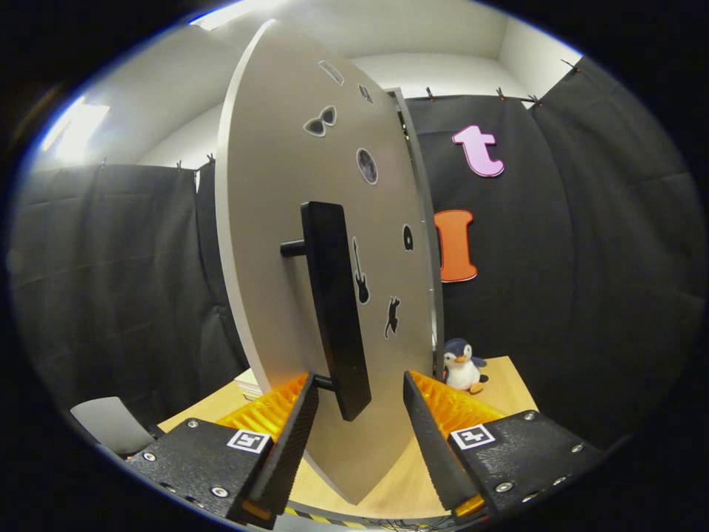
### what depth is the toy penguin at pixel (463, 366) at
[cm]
64.4 cm

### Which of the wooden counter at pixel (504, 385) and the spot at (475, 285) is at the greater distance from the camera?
the spot at (475, 285)

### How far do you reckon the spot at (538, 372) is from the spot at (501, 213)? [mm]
858 mm

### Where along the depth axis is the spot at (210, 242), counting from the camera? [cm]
116.9 cm

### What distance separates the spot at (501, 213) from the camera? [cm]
82.0 cm

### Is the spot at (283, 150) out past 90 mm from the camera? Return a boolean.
true

